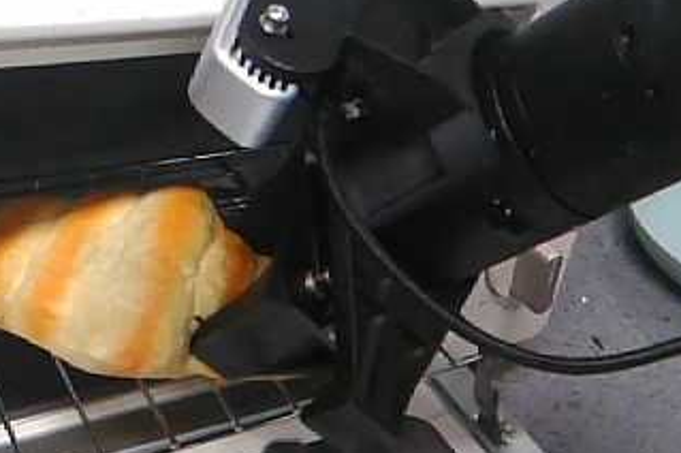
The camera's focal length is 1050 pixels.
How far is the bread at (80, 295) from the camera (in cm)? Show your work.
Actual size ≈ 5.8 cm
Endpoints: (76, 199), (83, 368)
Size in the image = √((83 − 76)² + (368 − 199)²) = 169 px
Depth = focal length × actual size / size in the image = 1050 × 5.8 / 169 = 36.0 cm
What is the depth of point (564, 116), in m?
0.259
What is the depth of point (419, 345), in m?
0.288
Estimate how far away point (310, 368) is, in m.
0.347
